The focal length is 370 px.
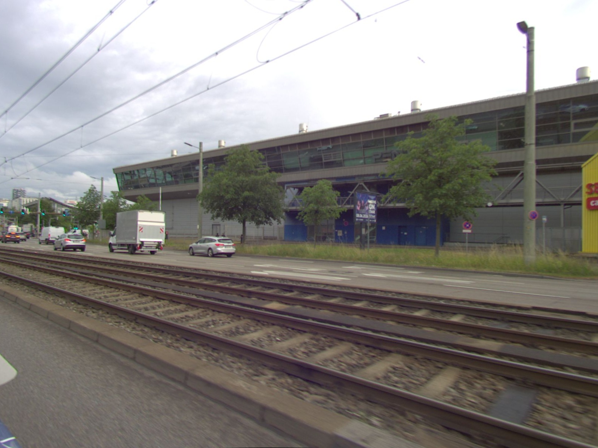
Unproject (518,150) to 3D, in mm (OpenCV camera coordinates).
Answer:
(21960, -7188, 39206)

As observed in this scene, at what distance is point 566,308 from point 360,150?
42256 millimetres

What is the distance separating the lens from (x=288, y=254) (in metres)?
28.4

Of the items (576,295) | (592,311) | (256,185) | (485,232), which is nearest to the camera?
(592,311)

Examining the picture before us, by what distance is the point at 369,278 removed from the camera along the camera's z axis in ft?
45.9

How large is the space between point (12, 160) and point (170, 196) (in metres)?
48.7

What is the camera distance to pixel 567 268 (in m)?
17.0

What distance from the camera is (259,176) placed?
36614 mm

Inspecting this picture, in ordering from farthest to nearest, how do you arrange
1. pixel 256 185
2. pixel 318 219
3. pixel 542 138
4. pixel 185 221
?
pixel 185 221, pixel 542 138, pixel 256 185, pixel 318 219

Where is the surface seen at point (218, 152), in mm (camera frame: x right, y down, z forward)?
(-13696, -11768, 62544)

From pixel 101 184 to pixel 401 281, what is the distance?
65443 millimetres

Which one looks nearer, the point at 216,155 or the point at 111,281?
the point at 111,281

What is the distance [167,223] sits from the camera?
2769cm

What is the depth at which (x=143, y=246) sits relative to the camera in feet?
86.7

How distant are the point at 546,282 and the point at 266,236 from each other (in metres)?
50.9

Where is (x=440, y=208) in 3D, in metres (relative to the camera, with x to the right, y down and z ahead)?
(8.40, -0.87, 22.97)

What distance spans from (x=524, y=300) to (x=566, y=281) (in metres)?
8.26

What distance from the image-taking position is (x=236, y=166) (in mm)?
33995

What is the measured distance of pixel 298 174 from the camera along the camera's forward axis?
5445cm

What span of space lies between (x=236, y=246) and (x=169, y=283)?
1467cm

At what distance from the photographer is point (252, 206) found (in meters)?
34.2

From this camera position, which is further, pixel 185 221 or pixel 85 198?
pixel 185 221
